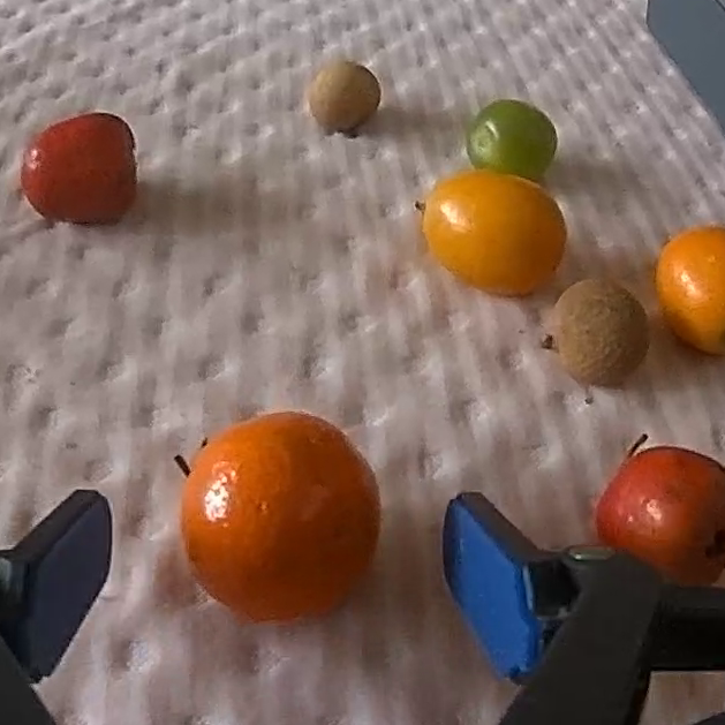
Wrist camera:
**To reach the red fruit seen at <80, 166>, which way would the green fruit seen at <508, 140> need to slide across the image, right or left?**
Left.

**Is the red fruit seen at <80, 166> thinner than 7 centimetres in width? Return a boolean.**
True

